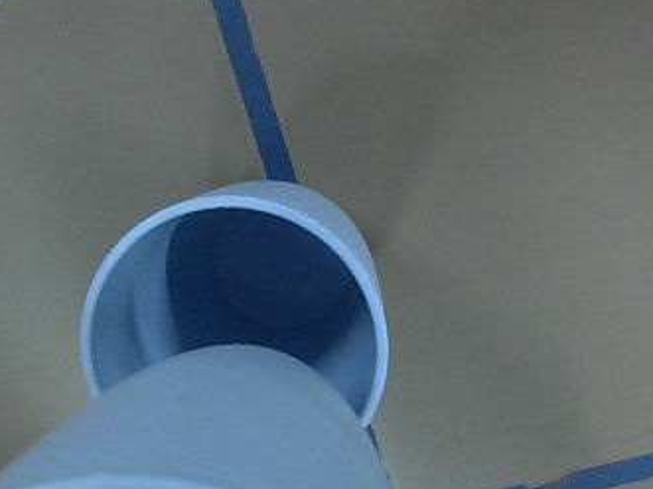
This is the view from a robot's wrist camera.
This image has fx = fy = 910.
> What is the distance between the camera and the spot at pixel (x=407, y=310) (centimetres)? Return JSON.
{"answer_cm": 33.0}
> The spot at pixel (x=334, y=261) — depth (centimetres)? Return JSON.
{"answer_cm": 32.5}
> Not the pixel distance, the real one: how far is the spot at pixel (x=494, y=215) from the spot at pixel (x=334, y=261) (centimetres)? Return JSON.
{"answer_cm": 5.9}
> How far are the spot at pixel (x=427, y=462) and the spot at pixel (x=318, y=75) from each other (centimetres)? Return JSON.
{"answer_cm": 14.9}
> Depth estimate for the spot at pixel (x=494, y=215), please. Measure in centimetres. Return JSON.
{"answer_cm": 31.9}
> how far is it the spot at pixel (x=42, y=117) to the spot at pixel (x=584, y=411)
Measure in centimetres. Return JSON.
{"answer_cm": 22.3}
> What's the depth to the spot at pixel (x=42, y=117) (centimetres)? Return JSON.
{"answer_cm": 32.7}
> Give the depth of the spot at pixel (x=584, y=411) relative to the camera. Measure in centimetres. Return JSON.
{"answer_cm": 33.1}
